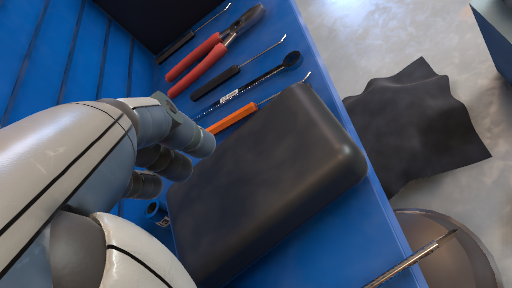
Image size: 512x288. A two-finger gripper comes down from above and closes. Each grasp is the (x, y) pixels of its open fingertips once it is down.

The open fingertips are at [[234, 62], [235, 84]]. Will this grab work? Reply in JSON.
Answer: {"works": true}

